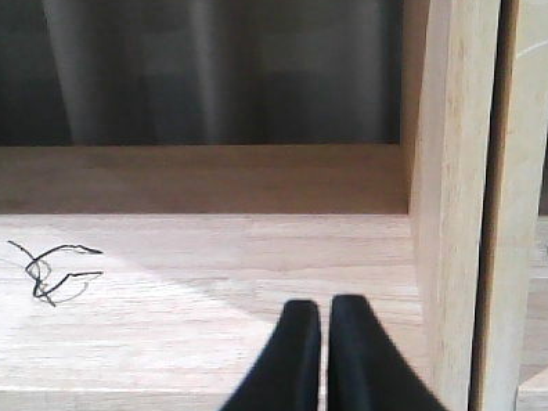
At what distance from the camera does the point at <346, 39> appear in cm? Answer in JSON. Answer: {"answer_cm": 62.8}
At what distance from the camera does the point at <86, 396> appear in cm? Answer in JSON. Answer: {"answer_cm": 35.1}
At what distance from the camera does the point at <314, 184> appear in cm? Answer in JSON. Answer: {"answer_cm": 52.7}
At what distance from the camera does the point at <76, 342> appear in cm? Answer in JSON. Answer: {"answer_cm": 38.0}
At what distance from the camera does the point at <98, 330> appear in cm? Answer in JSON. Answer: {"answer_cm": 38.8}
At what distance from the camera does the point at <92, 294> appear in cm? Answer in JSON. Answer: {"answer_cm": 41.8}
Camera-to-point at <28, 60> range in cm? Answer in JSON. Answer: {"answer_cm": 67.3}
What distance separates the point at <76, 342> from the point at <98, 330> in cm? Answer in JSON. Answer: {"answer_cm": 1.3}
